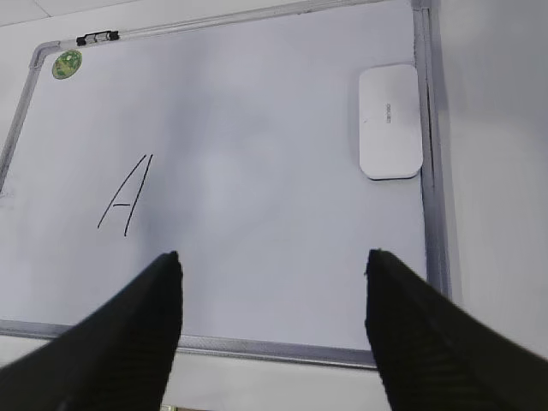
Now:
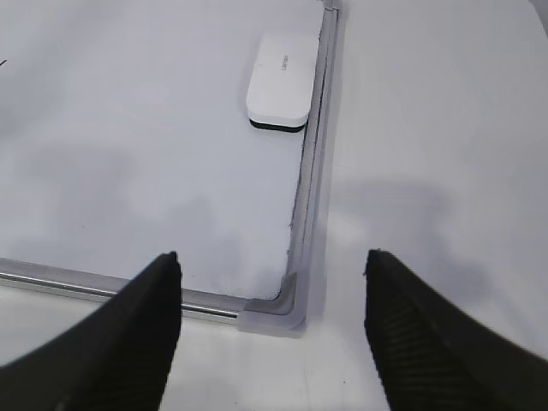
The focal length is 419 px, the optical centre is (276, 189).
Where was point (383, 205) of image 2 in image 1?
[509, 245]
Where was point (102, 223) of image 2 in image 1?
[275, 298]
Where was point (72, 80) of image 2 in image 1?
[213, 166]
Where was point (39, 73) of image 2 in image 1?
[186, 164]
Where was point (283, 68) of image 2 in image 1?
[388, 121]
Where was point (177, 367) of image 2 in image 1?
out of view
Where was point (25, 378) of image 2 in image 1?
on the gripper
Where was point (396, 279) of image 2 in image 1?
on the gripper
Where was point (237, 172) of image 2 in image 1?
[367, 234]
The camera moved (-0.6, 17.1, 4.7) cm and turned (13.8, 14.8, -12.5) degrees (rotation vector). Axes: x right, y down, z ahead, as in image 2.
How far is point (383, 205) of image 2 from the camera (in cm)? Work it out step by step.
Match in image 1: (509, 245)
Lens distortion: small
Without the rotation = (509, 245) rotated by (-13.8, -14.8, 12.5) degrees = (367, 380)
Shift in y = 380 - 205 = 175 px
Pixels from centre = 380 - 189 = 191 px
Depth = (focal length × move down - pixels from centre × move ahead) / shift = (419 × 17.1 - 191 × 4.7) / 175 = (7164.9 - 897.7) / 175 = 6267.2 / 175 = 35.8 cm
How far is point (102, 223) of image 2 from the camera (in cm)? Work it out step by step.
Match in image 1: (275, 298)
Lens distortion: small
Without the rotation = (275, 298) rotated by (-13.8, -14.8, 12.5) degrees = (119, 407)
Shift in y = 407 - 223 = 184 px
Pixels from centre = 407 - 189 = 218 px
Depth = (focal length × move down - pixels from centre × move ahead) / shift = (419 × 17.1 - 218 × 4.7) / 184 = (7164.9 - 1024.6) / 184 = 6140.3 / 184 = 33.4 cm
